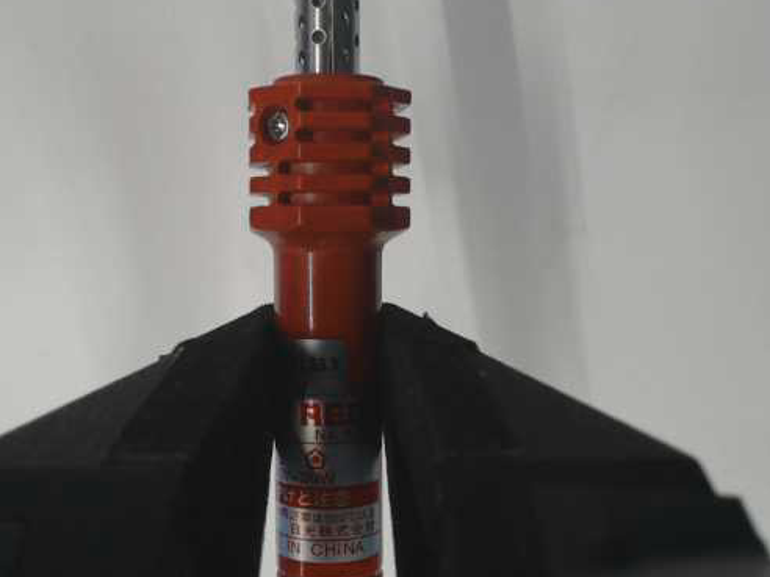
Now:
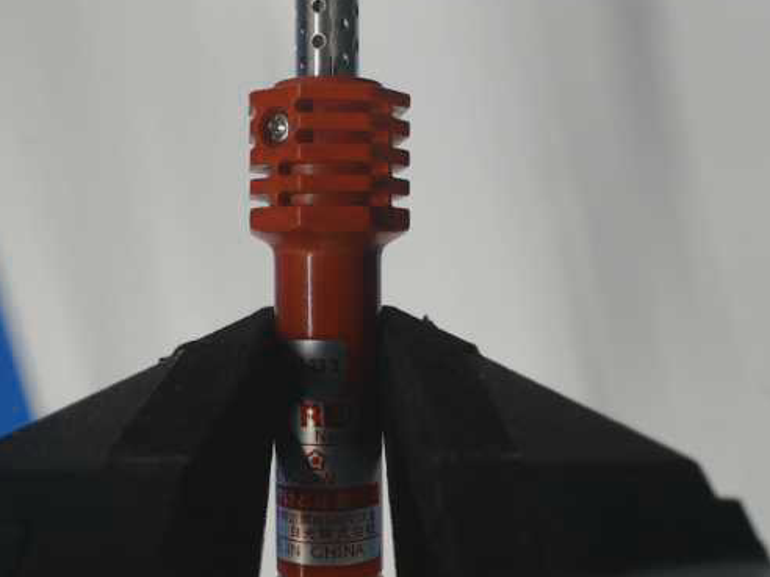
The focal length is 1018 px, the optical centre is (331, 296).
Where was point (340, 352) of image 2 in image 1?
moved
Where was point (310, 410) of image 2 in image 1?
moved
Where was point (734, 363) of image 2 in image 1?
[742, 457]
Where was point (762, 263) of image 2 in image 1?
out of view
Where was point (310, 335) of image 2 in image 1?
moved
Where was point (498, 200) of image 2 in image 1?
[493, 269]
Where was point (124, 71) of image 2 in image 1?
[38, 91]
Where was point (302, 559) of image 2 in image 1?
moved
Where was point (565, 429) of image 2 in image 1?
on the gripper
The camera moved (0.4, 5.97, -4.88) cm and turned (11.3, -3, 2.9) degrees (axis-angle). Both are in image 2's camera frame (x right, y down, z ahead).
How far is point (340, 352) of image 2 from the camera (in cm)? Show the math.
Match in image 1: it moved, so can't triangulate
Depth ≈ 14.9 cm
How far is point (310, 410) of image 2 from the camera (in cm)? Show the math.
Match in image 1: it moved, so can't triangulate
Depth ≈ 14.9 cm
